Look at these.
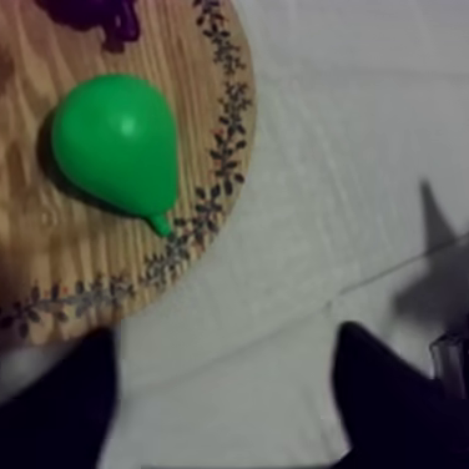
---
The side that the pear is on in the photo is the left.
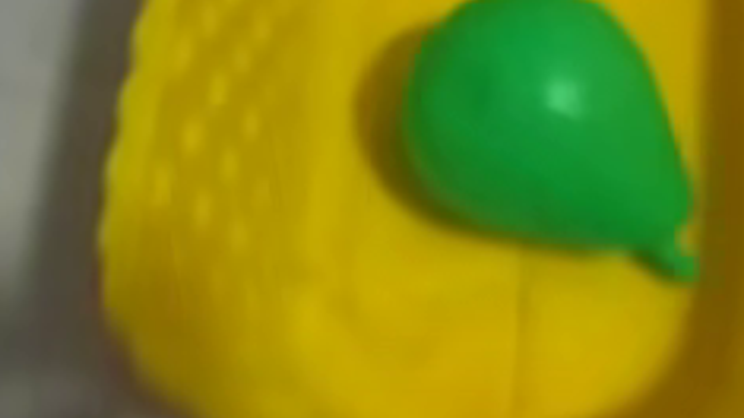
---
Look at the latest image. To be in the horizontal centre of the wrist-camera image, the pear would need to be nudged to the left.
